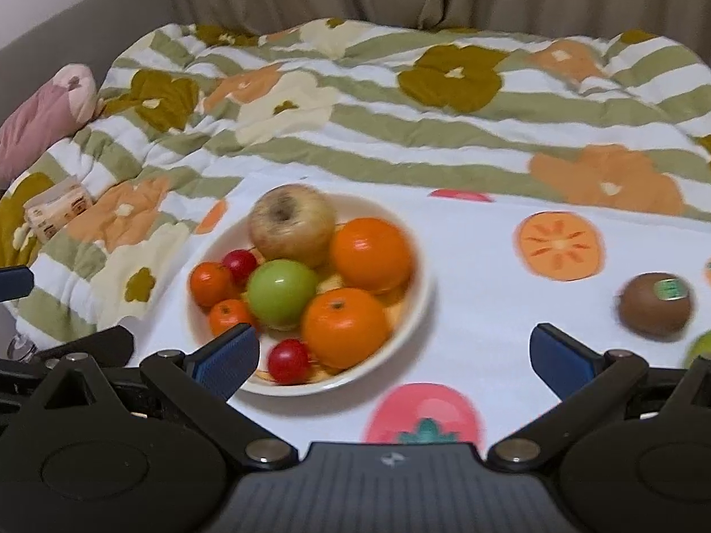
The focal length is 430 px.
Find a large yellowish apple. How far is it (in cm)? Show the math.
Pixel: (293, 224)
Endpoints: (248, 221), (334, 230)
Size in pixels = √((334 − 248)² + (230 − 221)²) = 86 px
True size ≈ 7.0 cm
Distance = focal length × true size / size in pixels = 430 × 7.0 / 86 = 35.0 cm
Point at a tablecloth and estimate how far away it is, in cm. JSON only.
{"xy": [498, 287], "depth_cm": 33.4}
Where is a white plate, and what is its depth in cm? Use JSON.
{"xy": [418, 309], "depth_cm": 28.7}
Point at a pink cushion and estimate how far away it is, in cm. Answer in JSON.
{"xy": [37, 128], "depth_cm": 76.4}
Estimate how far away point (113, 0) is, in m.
1.070
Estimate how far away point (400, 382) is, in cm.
28.5
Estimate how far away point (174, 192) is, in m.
0.807
